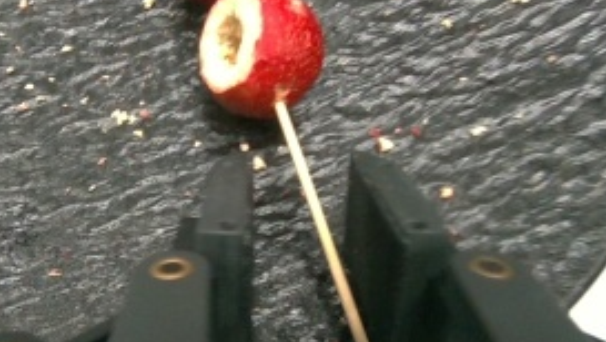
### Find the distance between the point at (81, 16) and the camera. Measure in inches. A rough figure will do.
The depth is 5 in.

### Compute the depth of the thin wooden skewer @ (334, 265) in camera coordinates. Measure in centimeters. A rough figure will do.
Estimated at 10 cm.

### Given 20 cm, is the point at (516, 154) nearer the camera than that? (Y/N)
Y.

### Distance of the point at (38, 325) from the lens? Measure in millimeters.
92 mm, roughly.

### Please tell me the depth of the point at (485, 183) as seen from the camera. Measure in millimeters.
Its depth is about 127 mm.

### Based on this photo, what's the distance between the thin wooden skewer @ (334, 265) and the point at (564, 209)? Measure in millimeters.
Close to 62 mm.

